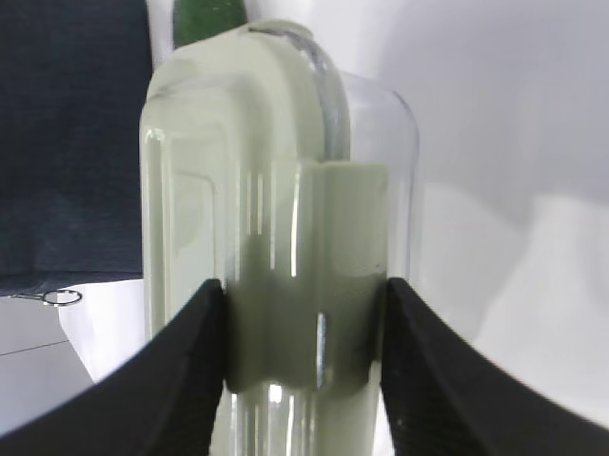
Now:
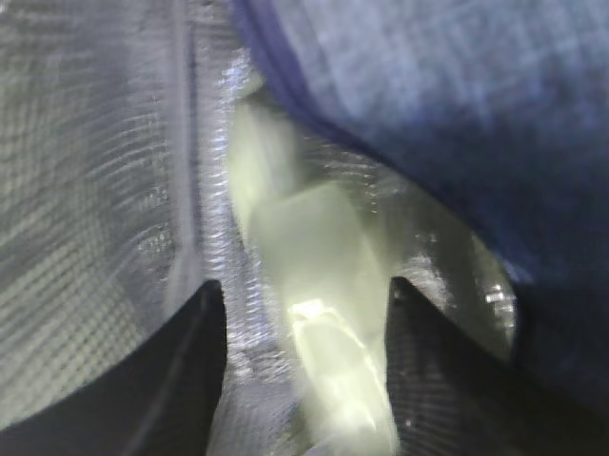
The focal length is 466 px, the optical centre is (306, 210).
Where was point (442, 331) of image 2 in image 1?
on the gripper
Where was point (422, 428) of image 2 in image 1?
on the gripper
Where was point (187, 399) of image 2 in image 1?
on the gripper
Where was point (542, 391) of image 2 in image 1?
on the gripper
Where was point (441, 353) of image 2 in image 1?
on the gripper
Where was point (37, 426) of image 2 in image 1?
on the gripper
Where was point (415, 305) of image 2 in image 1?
on the gripper
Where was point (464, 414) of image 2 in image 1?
on the gripper
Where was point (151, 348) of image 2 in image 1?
on the gripper
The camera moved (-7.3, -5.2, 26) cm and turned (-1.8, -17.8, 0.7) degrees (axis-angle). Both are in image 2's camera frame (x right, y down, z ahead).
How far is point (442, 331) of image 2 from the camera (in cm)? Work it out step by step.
Same point in image 1: it moves with the camera, so can't triangulate
Depth ≈ 9.0 cm
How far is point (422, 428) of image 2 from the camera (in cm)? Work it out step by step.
Same point in image 1: it moves with the camera, so can't triangulate
Depth ≈ 8.6 cm
